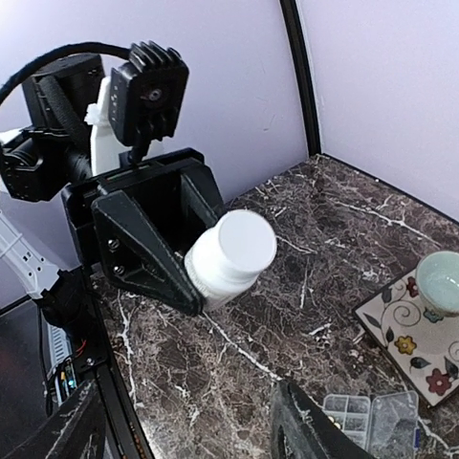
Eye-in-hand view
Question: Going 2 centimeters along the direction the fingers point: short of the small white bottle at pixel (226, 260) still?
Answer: Yep

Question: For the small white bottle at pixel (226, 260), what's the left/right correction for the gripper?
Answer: Around 0.6 inches to the right.

